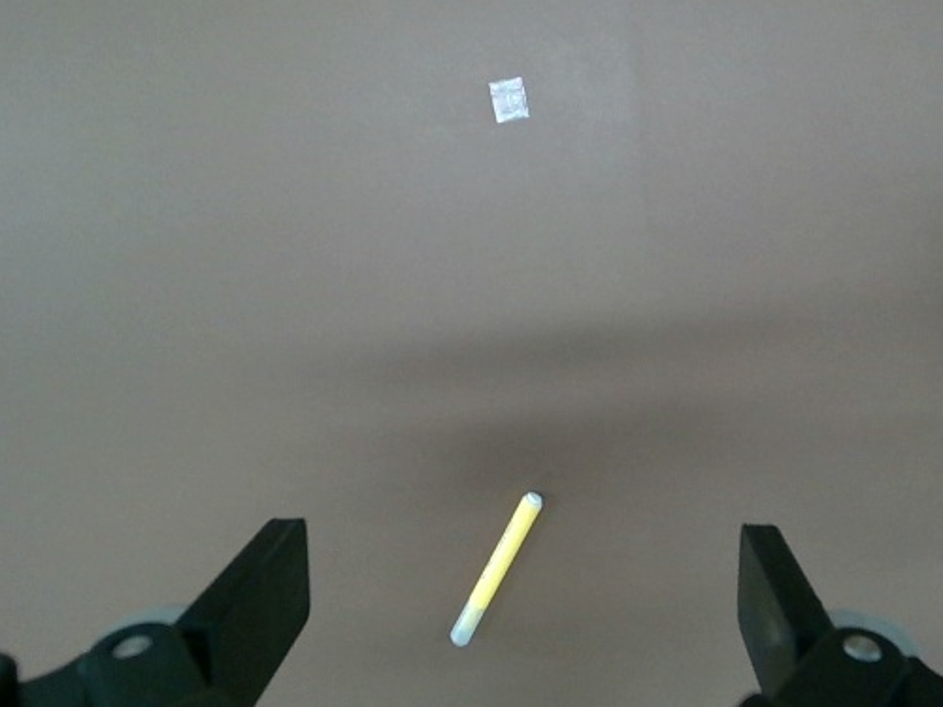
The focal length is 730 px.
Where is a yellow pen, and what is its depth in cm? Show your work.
Position in the image: (495, 568)
Opposite edges: (456, 645), (535, 495)
Span in pixels = sqrt((535 - 456)**2 + (645 - 495)**2) = 170 px
True span ~ 13.7 cm
Depth = focal length * true span / span in pixels = 730 * 13.7 / 170 = 58.8 cm
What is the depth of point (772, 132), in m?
0.532
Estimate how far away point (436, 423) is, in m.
0.554
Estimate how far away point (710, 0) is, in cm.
52.2
